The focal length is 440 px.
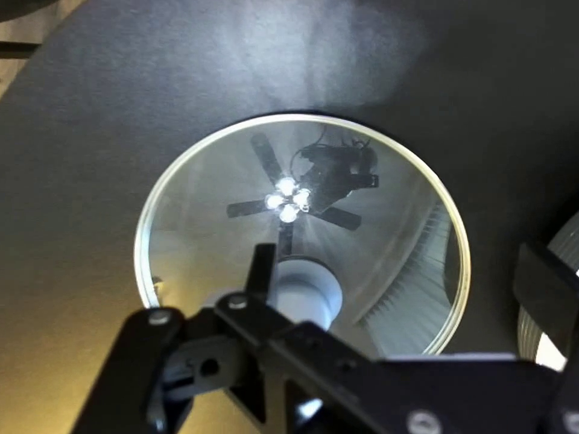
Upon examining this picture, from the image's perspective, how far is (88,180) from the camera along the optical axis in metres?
0.36

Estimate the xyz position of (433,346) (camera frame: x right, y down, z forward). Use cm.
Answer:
(12.3, 11.0, 37.0)

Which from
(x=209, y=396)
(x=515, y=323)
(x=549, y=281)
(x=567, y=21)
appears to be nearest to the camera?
(x=549, y=281)

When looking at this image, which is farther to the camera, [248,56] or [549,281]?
[248,56]

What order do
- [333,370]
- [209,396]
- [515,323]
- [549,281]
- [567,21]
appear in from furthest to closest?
1. [209,396]
2. [515,323]
3. [567,21]
4. [549,281]
5. [333,370]

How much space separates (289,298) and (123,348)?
0.24m

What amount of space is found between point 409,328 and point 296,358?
1.016ft

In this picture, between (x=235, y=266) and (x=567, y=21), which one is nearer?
(x=567, y=21)

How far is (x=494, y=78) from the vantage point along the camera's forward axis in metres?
0.29

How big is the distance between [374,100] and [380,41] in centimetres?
3.8

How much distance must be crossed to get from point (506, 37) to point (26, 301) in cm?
44.4

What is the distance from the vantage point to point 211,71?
31.4 centimetres

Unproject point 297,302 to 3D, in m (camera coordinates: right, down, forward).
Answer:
(0.006, 0.064, 0.329)

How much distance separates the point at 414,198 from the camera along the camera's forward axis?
327 mm

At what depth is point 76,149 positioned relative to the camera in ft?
1.15

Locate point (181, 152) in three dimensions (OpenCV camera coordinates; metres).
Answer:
(-0.081, -0.049, 0.340)

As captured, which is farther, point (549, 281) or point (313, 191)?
point (313, 191)

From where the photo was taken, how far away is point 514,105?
0.29 meters

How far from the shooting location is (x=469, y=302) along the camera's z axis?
355 mm

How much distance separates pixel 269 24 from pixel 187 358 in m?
0.25

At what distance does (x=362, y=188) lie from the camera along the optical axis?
0.33m

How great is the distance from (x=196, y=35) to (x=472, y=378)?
288 mm

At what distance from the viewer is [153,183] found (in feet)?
1.16
